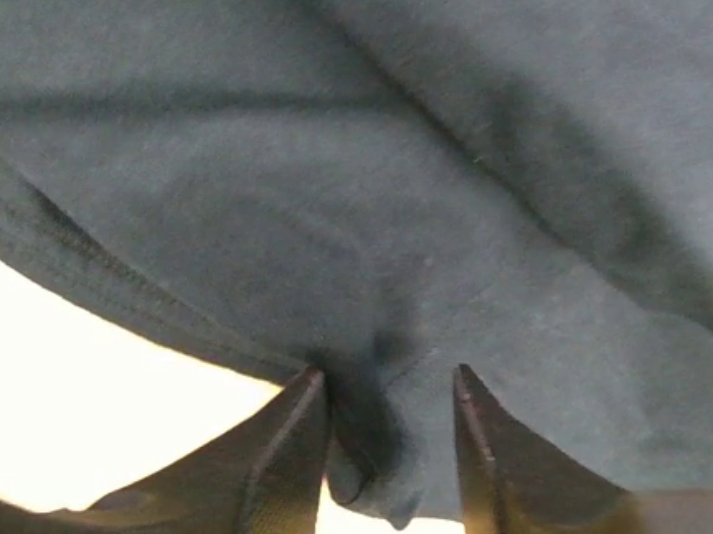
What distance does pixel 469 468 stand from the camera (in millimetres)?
105

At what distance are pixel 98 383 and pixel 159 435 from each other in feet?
0.077

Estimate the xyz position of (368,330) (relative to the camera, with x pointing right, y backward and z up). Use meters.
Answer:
(0.003, -0.157, -0.016)

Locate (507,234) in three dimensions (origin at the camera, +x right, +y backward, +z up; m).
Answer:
(0.039, -0.164, 0.008)

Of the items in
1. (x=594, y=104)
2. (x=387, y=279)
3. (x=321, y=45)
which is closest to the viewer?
(x=594, y=104)

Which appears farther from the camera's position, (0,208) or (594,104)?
(0,208)

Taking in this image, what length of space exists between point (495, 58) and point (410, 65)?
0.052 feet

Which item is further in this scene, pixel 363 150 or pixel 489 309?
pixel 489 309

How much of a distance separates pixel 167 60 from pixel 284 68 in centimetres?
2.3

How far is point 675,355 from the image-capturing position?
19.3 centimetres

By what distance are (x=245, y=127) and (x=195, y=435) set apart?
9.6cm

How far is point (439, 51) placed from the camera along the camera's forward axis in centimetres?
11.8

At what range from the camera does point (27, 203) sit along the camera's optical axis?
0.144 metres

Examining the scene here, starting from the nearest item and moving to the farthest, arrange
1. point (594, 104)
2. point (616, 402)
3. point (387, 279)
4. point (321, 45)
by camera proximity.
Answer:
point (594, 104)
point (321, 45)
point (387, 279)
point (616, 402)

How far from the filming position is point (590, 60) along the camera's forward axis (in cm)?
11.4

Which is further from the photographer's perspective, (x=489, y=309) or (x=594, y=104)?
(x=489, y=309)

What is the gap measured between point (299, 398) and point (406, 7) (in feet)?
0.238

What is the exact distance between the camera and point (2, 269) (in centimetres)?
16.1

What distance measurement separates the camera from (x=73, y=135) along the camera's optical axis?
13.5 centimetres

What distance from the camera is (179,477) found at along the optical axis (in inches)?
3.34

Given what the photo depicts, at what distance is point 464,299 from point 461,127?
2.13 inches

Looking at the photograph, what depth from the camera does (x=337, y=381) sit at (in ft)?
0.517

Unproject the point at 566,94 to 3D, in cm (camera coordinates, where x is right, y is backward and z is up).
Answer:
(3.8, -11.5, 3.1)
